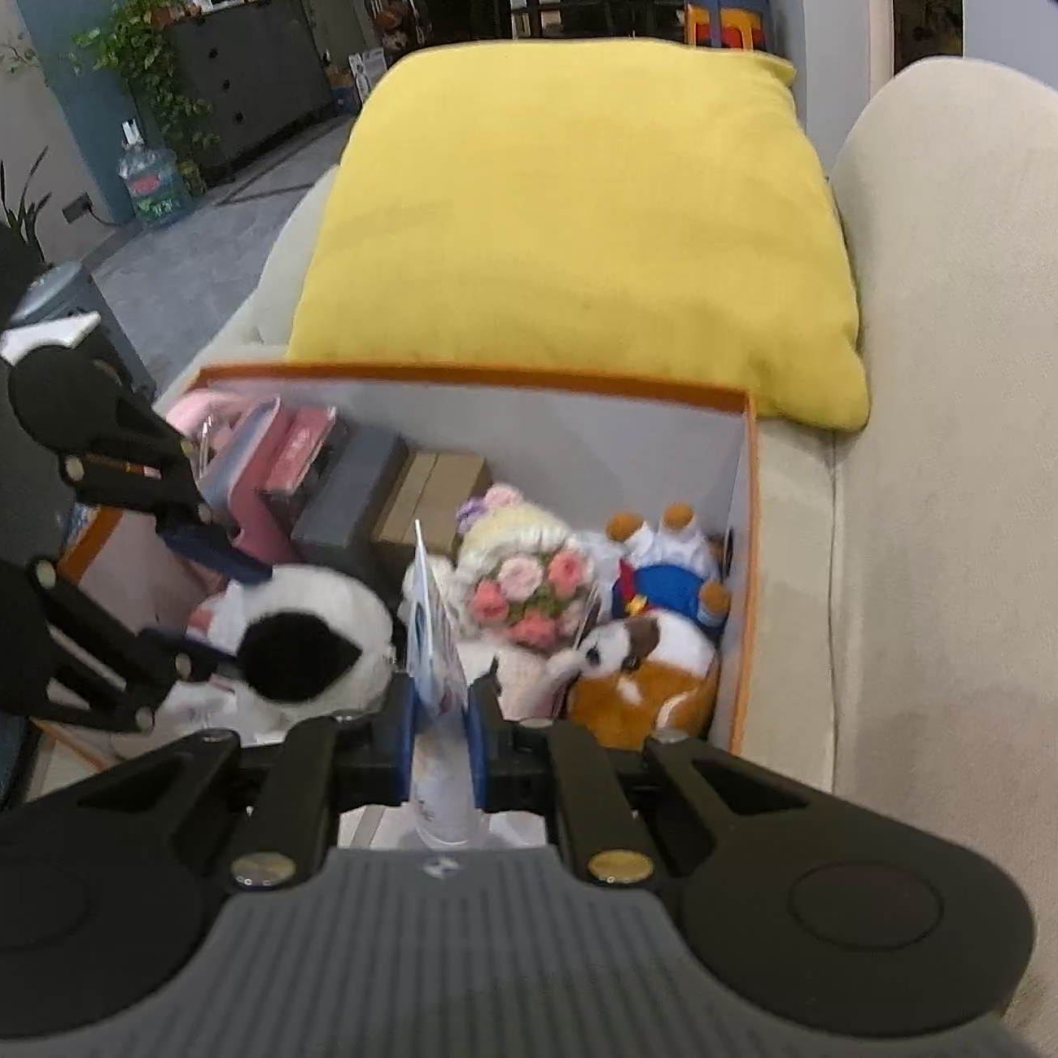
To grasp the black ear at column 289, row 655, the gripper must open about 4.2cm.
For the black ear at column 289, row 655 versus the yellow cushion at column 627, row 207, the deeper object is the yellow cushion.
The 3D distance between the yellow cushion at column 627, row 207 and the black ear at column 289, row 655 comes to 33.4cm.
